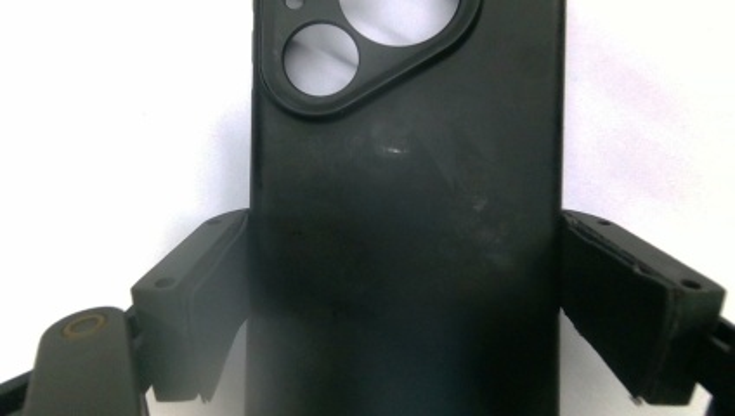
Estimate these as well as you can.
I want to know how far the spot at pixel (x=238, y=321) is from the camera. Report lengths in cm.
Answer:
approx. 7.9 cm
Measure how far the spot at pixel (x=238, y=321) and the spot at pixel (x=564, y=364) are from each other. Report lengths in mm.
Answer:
approx. 74 mm
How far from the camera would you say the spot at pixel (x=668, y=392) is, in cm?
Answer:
approx. 6.3 cm
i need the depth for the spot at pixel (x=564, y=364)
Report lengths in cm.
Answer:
approx. 8.7 cm
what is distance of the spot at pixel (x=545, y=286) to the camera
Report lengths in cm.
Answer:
approx. 8.0 cm
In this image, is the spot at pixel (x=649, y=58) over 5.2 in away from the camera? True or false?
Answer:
false
